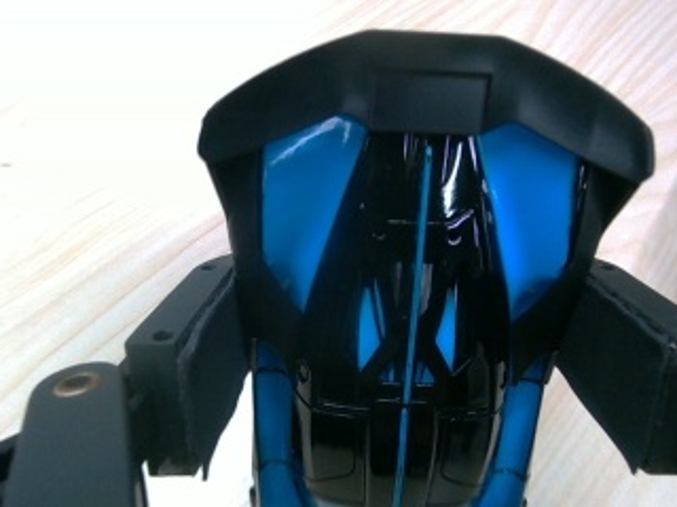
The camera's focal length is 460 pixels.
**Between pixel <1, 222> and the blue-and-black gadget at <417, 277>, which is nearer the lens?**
The blue-and-black gadget at <417, 277>.

